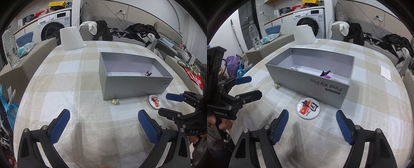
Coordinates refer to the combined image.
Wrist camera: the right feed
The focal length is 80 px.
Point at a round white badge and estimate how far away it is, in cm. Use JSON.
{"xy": [308, 108], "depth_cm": 14.1}
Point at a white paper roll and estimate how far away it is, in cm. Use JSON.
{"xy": [304, 34], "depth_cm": 37.0}
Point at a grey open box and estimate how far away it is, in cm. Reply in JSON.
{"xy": [310, 82], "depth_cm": 12.5}
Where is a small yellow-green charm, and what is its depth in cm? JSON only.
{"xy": [277, 85], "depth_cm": 18.7}
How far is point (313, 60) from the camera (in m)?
0.207
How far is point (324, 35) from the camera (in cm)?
114.6
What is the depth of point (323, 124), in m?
0.125
